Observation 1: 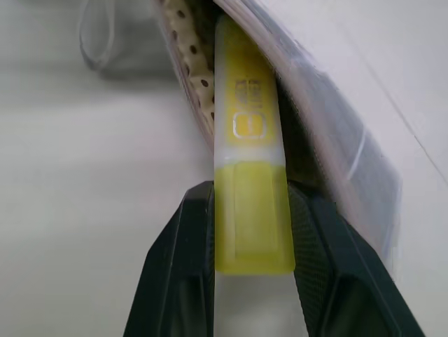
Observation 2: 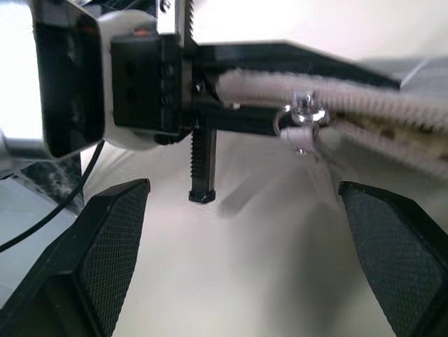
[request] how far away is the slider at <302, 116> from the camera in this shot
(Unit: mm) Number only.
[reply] 80
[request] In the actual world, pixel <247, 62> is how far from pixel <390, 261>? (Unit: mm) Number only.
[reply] 79
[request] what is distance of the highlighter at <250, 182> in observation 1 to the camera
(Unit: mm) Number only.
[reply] 90
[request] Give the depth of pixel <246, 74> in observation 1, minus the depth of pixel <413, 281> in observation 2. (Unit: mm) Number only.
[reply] 44
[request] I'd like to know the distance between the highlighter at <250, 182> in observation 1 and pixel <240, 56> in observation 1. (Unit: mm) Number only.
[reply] 54
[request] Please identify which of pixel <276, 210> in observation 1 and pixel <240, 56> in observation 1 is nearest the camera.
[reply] pixel <276, 210> in observation 1
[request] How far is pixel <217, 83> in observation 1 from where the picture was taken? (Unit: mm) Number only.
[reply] 111
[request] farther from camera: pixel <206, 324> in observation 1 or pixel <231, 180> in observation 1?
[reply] pixel <231, 180> in observation 1
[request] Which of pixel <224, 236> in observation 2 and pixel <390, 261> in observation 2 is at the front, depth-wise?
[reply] pixel <390, 261> in observation 2
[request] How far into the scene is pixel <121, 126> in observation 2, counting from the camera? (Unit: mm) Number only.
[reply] 112
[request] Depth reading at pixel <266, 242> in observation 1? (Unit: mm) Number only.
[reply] 81
